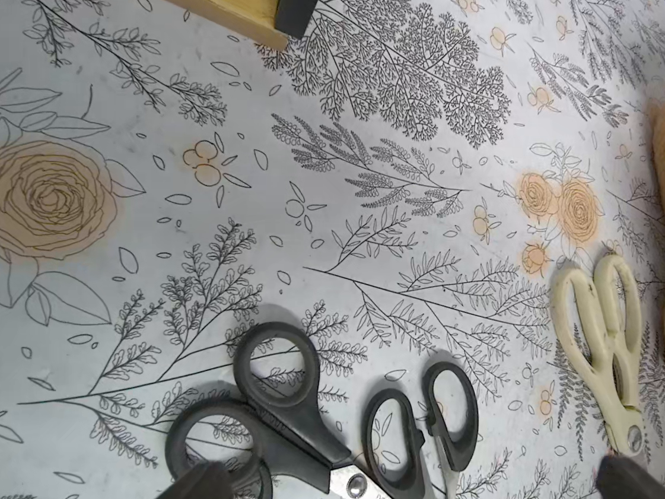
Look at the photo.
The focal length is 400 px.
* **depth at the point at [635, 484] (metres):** 0.071
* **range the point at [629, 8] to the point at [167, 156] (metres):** 0.377
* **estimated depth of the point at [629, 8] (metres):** 0.303
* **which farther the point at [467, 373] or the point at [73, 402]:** point at [467, 373]
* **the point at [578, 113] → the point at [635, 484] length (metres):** 0.264
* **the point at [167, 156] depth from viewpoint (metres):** 0.173
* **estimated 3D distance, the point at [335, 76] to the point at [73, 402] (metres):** 0.163
